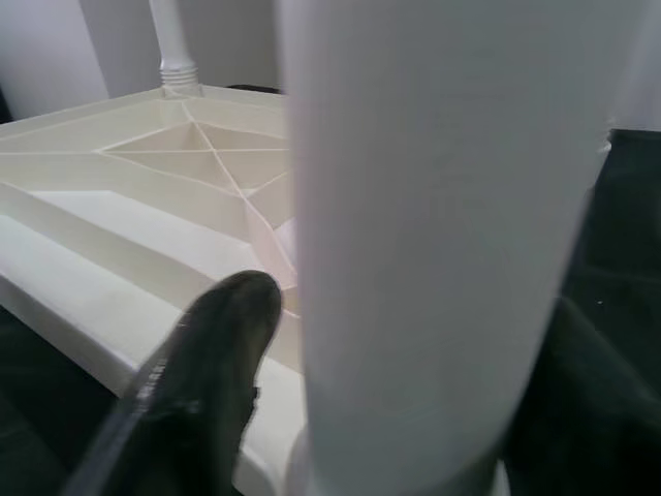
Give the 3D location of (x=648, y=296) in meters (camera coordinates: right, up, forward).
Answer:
(0.153, -0.025, 0.197)

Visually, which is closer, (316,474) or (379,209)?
(379,209)

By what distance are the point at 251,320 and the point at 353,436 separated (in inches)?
1.01

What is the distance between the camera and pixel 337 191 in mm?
55

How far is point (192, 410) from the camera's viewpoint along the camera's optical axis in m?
0.058

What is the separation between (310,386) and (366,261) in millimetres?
29

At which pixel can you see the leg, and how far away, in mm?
(444, 237), 53 mm

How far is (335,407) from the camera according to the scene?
0.067 meters

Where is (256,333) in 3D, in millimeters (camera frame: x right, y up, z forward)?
(-13, -16, 73)

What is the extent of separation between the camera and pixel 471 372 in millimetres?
58

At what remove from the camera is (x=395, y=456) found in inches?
2.53

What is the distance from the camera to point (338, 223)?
0.056 meters

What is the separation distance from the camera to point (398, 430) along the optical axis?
0.062 metres

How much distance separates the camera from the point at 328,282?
0.197 ft

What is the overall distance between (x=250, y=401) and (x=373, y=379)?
2.3cm
